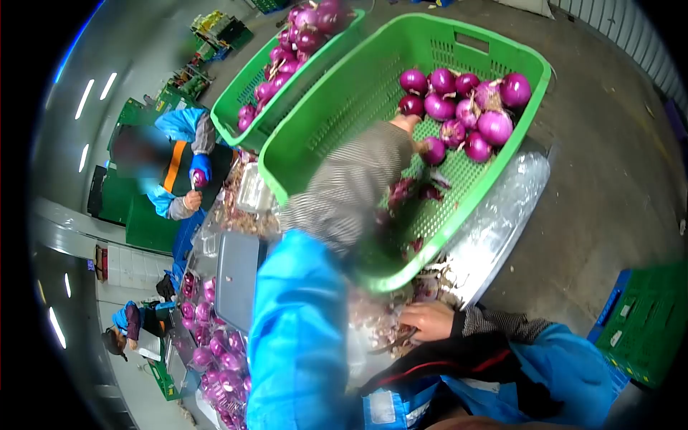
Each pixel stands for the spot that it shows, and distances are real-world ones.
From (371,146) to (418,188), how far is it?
324 millimetres

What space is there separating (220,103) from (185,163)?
1.007ft

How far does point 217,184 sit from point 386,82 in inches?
33.76

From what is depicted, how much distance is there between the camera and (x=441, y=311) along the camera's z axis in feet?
1.22

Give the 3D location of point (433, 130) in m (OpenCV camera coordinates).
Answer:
(0.201, -0.256, 0.627)

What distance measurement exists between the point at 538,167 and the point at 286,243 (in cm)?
55.9

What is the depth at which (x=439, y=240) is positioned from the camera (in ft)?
0.92

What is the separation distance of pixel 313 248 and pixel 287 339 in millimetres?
104

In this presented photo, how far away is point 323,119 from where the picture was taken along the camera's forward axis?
0.51 metres

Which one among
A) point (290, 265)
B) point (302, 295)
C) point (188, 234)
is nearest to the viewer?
point (302, 295)

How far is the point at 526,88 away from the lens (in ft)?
1.08

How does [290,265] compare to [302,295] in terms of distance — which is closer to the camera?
[302,295]

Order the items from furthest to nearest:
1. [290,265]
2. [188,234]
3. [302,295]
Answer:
[188,234], [290,265], [302,295]

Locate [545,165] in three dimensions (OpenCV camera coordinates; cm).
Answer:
(43.8, -11.9, 40.3)

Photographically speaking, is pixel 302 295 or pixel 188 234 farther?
pixel 188 234

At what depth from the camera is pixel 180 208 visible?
0.73 meters

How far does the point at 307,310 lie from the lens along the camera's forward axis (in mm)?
197

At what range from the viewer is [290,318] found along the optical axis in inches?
7.57

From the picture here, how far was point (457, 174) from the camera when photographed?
57.2cm

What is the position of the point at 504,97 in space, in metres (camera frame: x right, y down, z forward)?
(0.312, -0.266, 0.382)

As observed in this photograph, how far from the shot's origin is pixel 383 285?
29.4 cm

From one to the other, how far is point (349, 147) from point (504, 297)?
1190 millimetres
